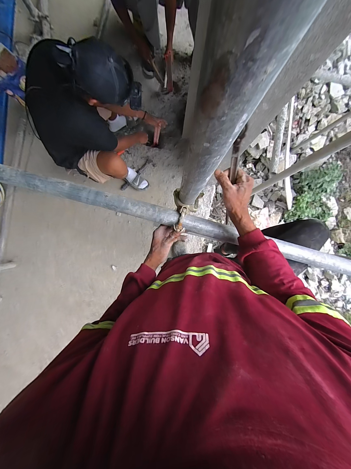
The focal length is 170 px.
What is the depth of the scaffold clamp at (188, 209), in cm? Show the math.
Edge pixels: (178, 188), (178, 231)
Physical size ≈ 12.0 cm
Size in the image = 231 − 188 = 43 px
Depth = focal length × physical size ÷ size in the image = 170 × 12.0 ÷ 43 = 47.4 cm
